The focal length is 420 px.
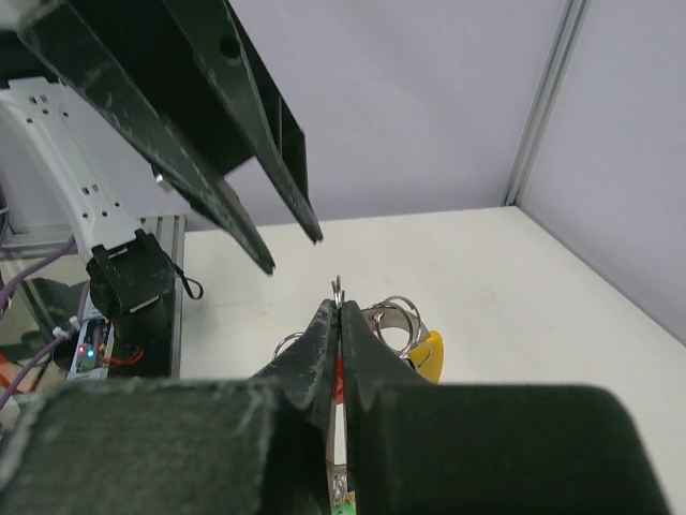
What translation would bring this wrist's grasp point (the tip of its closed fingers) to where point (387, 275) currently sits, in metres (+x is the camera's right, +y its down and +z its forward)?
(0.072, 0.007, 0.542)

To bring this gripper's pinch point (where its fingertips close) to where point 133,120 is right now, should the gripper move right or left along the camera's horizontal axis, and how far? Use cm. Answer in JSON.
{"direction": "left", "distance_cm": 8.0}

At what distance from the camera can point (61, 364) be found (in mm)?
509

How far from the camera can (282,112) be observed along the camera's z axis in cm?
20.9

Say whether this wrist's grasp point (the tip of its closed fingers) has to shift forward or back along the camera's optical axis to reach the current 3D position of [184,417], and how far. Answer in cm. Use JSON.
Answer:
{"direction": "back", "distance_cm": 11.7}

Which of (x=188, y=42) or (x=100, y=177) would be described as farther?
(x=100, y=177)

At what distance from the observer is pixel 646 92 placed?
25.60 inches

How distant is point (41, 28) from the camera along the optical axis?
142mm

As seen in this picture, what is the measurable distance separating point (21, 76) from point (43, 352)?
0.31 m

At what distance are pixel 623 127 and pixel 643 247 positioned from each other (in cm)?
20.4

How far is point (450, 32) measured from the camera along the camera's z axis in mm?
728

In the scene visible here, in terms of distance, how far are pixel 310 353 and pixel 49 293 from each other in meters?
0.76

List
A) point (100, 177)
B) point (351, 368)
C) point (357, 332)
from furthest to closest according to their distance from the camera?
point (100, 177), point (357, 332), point (351, 368)

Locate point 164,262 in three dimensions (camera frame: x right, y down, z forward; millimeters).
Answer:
(-207, 2, 477)

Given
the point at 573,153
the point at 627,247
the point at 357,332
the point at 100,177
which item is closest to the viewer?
the point at 357,332

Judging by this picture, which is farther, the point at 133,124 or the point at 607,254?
the point at 607,254

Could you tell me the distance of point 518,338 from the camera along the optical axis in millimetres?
592

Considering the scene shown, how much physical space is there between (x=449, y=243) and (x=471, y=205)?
23.1 centimetres

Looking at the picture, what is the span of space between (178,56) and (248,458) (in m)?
0.19

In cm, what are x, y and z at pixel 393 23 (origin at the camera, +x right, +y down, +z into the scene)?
(8.2, -39.7, 69.3)

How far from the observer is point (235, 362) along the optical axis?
52.2cm

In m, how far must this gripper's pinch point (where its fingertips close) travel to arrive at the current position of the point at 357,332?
0.04

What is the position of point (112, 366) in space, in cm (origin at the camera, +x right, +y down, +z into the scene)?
(-28.1, 12.8, 49.9)

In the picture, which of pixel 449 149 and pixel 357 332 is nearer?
pixel 357 332

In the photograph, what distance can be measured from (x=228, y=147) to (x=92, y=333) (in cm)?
46.0

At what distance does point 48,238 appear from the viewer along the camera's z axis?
69.8cm

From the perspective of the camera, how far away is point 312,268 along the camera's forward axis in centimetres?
69.0
